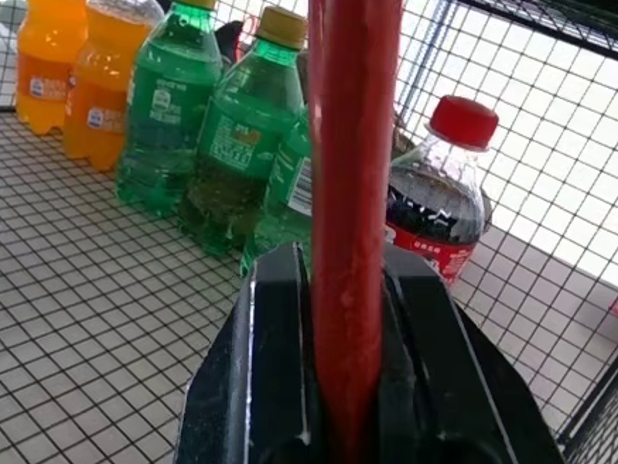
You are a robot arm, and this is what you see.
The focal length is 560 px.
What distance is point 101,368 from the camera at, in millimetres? 262 mm, roughly.
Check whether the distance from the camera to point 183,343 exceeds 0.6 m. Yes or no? no
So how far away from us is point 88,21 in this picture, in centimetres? I'd estimate 39.1 cm.
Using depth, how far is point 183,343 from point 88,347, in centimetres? Approximately 5.0 cm.
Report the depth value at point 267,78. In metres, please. It's 0.336 m away.
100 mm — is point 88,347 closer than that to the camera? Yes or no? no
